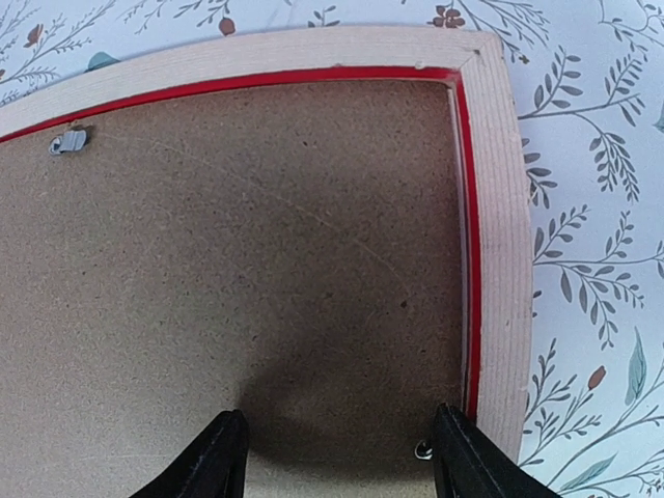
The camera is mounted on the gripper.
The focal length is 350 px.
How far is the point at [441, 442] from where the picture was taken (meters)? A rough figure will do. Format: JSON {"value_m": 0.09}
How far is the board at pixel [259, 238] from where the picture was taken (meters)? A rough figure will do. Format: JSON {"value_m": 0.10}
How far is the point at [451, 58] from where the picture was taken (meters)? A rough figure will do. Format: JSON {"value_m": 0.09}
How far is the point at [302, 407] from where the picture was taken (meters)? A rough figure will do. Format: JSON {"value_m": 0.10}
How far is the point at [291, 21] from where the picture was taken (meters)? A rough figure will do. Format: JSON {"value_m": 0.11}
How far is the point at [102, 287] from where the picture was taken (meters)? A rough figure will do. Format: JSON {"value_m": 0.10}
